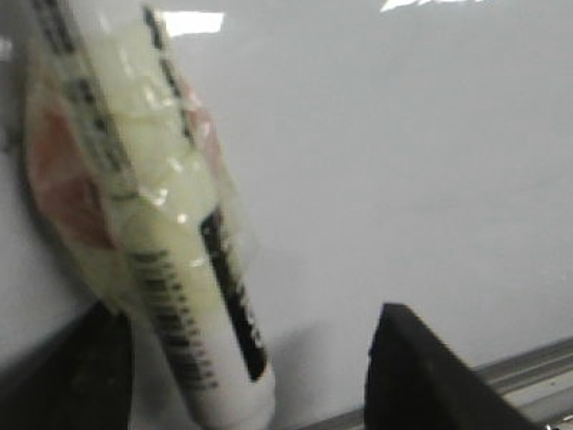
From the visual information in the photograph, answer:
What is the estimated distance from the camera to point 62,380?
8.7 cm

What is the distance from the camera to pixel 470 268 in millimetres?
152

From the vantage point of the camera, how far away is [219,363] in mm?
103

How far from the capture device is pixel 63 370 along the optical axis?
0.09 metres

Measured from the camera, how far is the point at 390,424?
0.11 m

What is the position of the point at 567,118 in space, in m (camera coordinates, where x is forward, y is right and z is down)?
(0.153, 0.060, -0.021)

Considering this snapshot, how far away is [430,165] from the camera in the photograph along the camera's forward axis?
0.14m

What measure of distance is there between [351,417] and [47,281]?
0.230 feet

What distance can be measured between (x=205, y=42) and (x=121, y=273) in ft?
0.13

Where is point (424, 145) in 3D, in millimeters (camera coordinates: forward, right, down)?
(138, 27, -14)

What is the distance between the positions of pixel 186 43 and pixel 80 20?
2.9 cm

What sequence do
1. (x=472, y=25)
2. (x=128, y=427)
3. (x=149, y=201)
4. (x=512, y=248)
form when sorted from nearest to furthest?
(x=149, y=201)
(x=128, y=427)
(x=472, y=25)
(x=512, y=248)

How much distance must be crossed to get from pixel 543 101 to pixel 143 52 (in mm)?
94

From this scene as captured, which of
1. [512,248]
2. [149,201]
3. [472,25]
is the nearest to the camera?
[149,201]

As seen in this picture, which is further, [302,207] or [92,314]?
[302,207]

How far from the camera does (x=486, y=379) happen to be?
16.4cm

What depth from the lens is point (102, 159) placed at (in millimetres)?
90

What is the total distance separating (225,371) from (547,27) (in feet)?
0.31

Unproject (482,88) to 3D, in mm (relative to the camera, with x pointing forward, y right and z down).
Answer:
(140, 39, -25)

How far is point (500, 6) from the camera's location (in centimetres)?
13.7

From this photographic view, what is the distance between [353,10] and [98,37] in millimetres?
54

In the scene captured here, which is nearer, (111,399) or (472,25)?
(111,399)

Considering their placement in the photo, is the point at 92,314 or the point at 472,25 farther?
the point at 472,25
